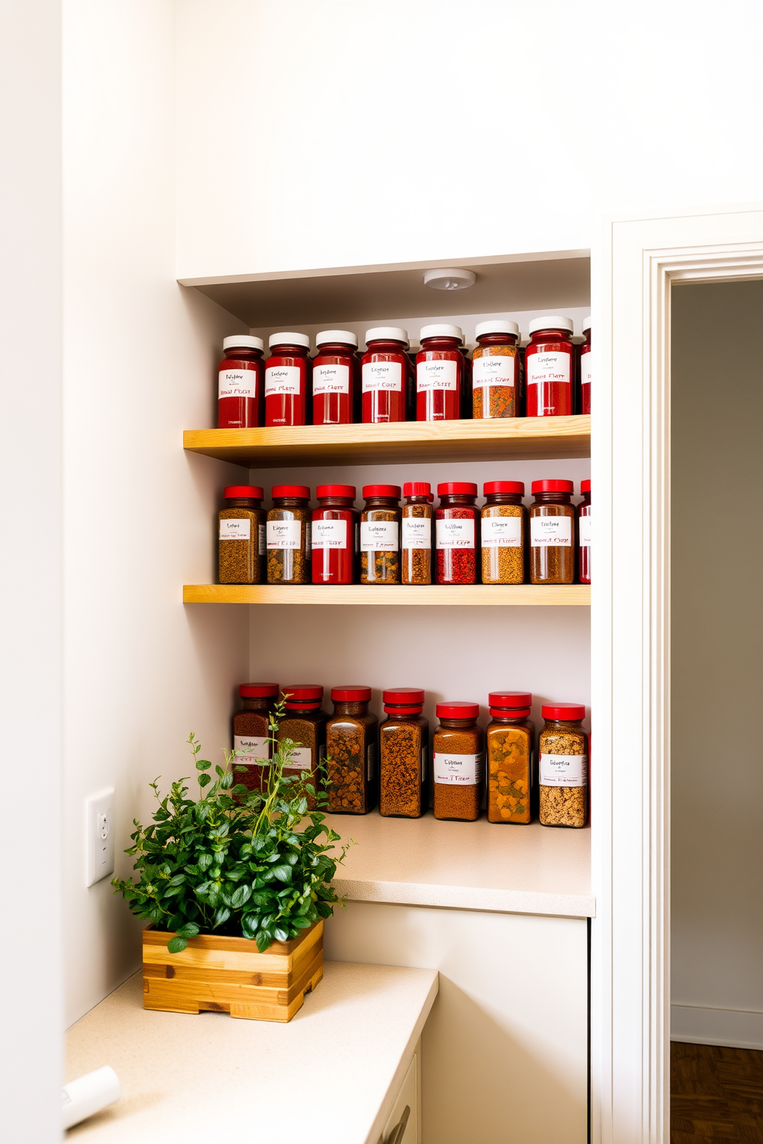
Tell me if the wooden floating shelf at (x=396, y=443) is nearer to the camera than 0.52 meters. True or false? False
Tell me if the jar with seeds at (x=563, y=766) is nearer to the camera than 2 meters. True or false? True
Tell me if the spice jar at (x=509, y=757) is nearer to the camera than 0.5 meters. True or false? False
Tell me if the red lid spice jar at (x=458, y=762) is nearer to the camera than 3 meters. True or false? True
